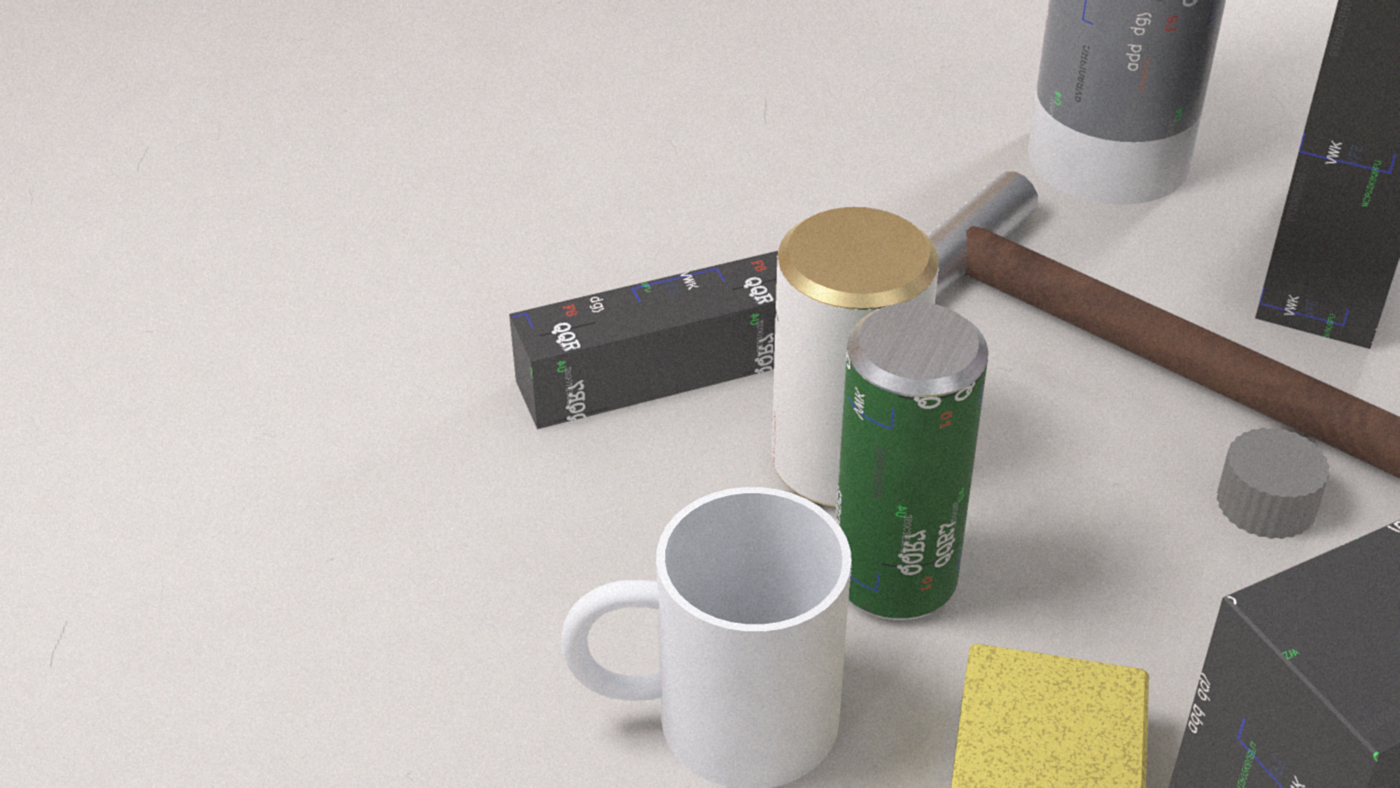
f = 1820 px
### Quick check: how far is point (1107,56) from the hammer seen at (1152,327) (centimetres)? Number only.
14.9

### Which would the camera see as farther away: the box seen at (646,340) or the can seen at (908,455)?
box

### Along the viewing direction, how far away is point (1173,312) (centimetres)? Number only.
90.4

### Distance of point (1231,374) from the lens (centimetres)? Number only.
84.0

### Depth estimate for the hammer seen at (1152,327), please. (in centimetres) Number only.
85.9

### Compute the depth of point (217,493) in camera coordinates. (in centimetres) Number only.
81.4

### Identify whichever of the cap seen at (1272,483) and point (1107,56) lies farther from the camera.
point (1107,56)

